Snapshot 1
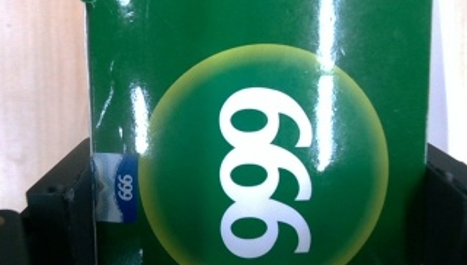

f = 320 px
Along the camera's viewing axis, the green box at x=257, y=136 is three inches out.
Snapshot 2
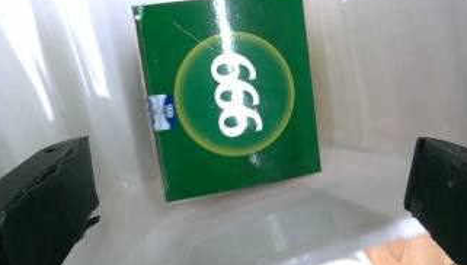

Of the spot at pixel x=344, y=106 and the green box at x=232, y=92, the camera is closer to the green box at x=232, y=92.
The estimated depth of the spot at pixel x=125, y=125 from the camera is eight inches.
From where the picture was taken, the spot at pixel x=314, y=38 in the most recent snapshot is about nine inches away.
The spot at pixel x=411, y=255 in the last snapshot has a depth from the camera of ten inches.
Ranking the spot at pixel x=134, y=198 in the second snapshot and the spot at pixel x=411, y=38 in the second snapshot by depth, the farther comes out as the spot at pixel x=411, y=38 in the second snapshot.
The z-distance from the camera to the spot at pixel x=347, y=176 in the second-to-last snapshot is three inches.
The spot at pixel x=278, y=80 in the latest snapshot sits six inches from the camera.
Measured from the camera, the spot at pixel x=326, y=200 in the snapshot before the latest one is three inches away.
